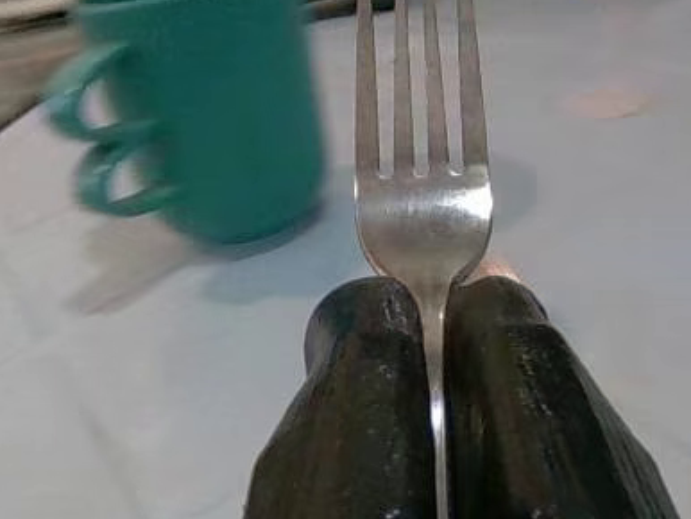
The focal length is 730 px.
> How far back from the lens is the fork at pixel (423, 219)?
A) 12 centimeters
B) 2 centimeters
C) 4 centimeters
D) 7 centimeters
A
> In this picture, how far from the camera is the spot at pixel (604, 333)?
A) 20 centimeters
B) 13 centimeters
A
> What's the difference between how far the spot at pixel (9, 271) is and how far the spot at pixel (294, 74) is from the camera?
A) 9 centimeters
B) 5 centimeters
B
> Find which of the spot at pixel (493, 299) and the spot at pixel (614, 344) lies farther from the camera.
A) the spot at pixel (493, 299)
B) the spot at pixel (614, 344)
B
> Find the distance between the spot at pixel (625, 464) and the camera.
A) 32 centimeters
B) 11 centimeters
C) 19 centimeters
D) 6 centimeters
D
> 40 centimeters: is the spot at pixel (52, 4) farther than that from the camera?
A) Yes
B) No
A
